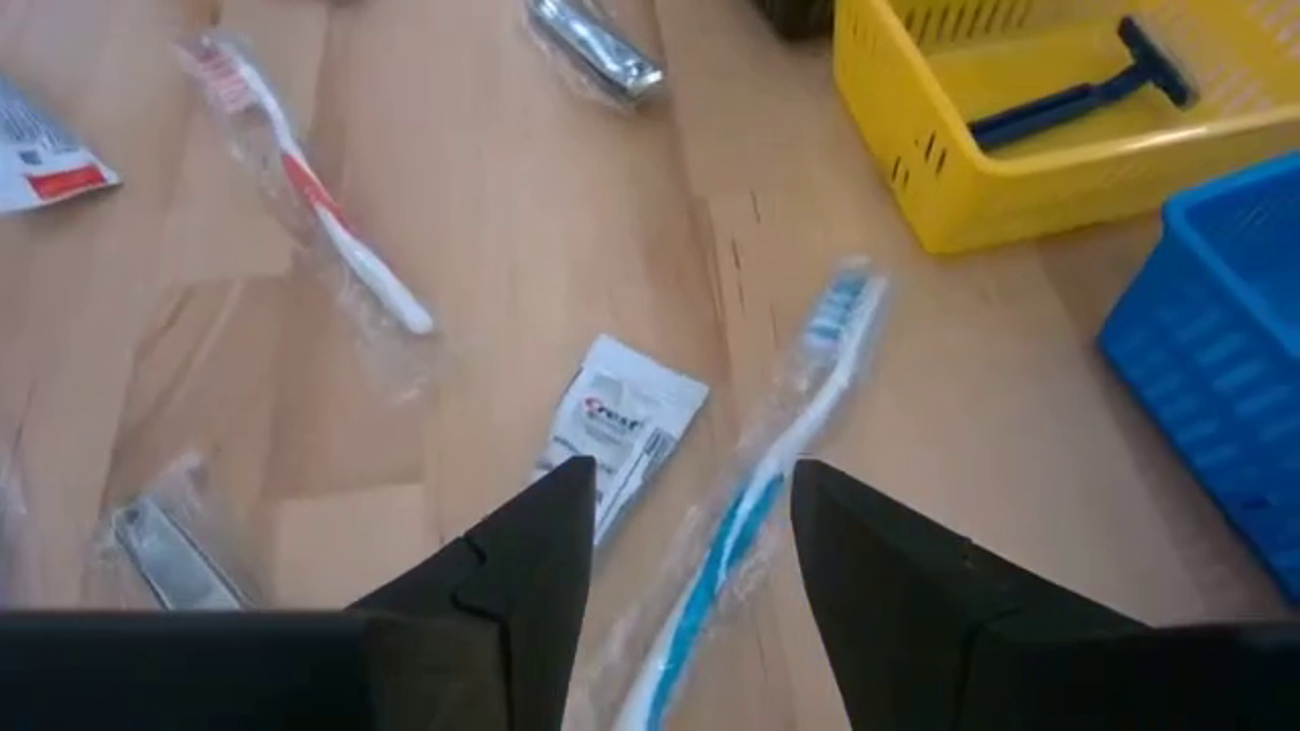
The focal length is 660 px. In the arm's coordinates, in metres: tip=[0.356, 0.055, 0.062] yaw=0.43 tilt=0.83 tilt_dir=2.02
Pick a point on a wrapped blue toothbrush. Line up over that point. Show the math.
Wrapped blue toothbrush: pixel (756, 498)
Where the gripper would land: (692, 568)
Offset right in the image: about 0.019 m
Offset up in the image: about 0.019 m
Image right, in the arm's axes = (cos(yaw), sin(yaw)) = (cos(0.43), sin(0.43)) = (0.909, 0.417)
Image up, in the arm's axes = (-sin(yaw), cos(yaw)) = (-0.417, 0.909)
Move = offset right * image right + offset up * image up = 0.019 * (0.909, 0.417) + 0.019 * (-0.417, 0.909) = (0.009, 0.025) m
Goal = tip + move = (0.356, 0.055) + (0.009, 0.025) = (0.365, 0.080) m
Distance to move = sqrt(0.009^2 + 0.025^2) = 0.027 m
Lined up already (within 0.02 m)? 0.027 >= 0.02, so no
